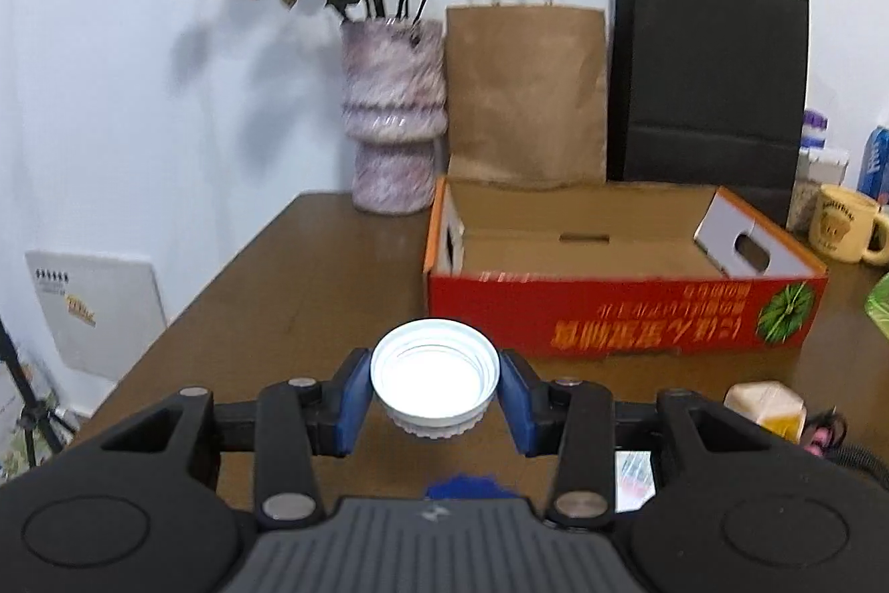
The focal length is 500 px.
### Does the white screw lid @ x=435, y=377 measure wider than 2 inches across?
no

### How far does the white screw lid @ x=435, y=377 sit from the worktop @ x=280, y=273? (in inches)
14.6 inches

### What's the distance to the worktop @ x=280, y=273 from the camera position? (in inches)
18.8 inches

